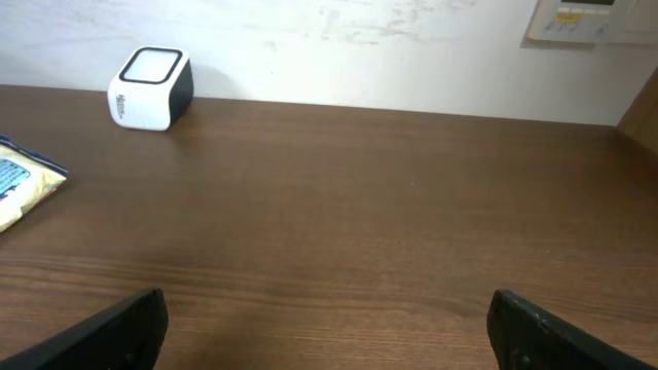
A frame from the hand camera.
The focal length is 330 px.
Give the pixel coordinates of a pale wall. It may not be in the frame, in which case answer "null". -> x=412, y=41
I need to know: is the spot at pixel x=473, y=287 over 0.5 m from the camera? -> no
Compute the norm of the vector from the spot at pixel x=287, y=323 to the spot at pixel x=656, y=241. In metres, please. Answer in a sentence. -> The spot at pixel x=287, y=323 and the spot at pixel x=656, y=241 sit about 0.421 m from each other.
